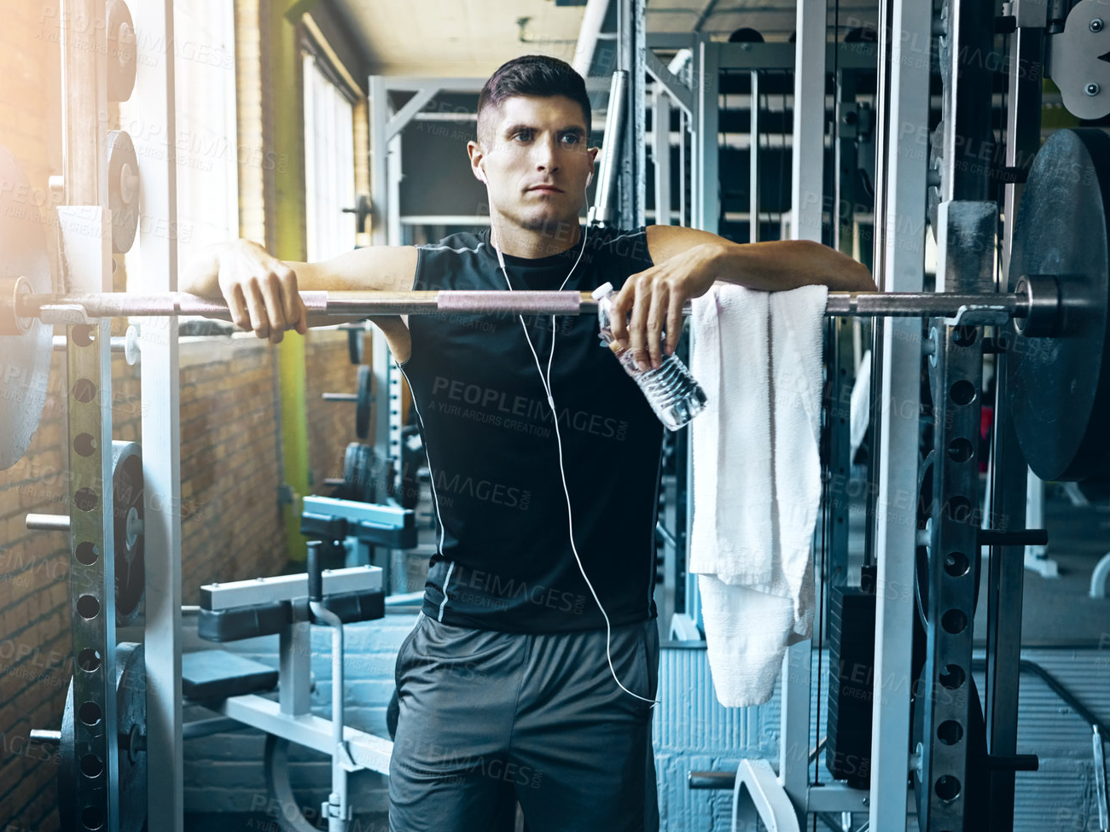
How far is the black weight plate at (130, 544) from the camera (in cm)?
173.9
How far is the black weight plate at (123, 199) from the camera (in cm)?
168.2
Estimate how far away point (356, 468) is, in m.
3.826
